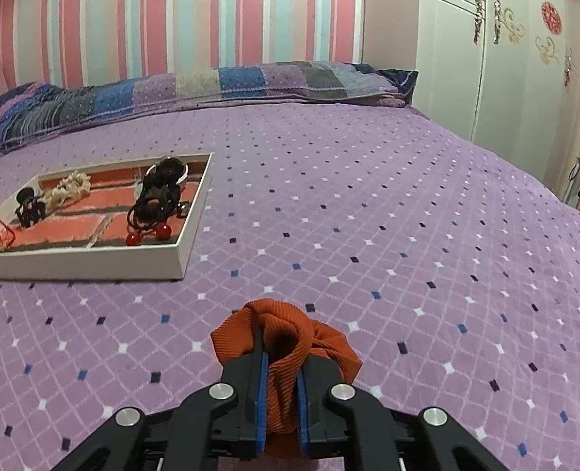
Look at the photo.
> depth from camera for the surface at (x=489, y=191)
~43.7 cm.
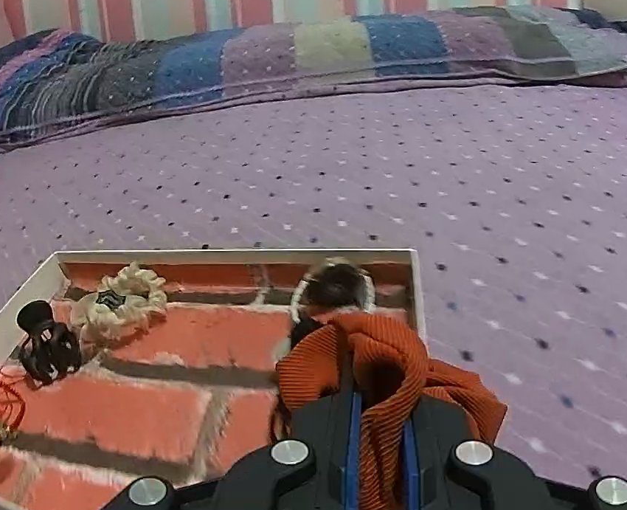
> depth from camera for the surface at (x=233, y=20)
~144.5 cm.
